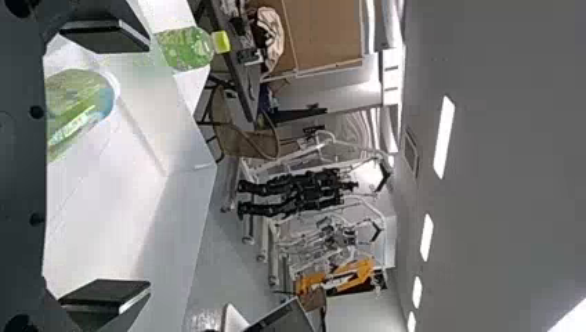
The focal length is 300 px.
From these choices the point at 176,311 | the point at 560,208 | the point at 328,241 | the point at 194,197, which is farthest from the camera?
the point at 328,241

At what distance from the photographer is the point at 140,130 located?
17.93 inches

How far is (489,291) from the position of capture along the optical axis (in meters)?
3.272

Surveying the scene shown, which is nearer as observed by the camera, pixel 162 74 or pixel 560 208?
pixel 162 74

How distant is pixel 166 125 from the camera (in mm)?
453

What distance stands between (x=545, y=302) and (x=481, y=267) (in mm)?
898

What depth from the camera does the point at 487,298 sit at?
10.902 ft

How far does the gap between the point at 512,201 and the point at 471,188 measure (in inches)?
25.36

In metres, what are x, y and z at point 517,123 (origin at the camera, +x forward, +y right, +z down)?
(2.630, 1.950, -0.363)

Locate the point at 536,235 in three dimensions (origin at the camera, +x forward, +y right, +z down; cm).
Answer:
(251.6, 203.0, 60.2)

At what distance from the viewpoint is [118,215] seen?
39.4 centimetres

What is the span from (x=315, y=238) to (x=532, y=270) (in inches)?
110.12

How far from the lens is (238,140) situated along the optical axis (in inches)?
86.50

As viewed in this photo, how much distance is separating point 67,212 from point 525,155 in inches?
124.94

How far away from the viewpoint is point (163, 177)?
504 millimetres

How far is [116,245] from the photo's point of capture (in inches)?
15.02

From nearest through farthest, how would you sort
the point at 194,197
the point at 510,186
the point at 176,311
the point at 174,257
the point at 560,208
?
1. the point at 176,311
2. the point at 174,257
3. the point at 194,197
4. the point at 560,208
5. the point at 510,186

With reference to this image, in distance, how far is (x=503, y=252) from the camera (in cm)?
298.4

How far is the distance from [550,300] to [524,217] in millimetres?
676

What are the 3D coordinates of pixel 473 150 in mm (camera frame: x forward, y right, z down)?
(3349, 1979, -165)

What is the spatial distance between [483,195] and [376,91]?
8.850 feet

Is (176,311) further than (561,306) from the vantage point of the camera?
No

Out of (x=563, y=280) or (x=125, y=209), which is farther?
(x=563, y=280)
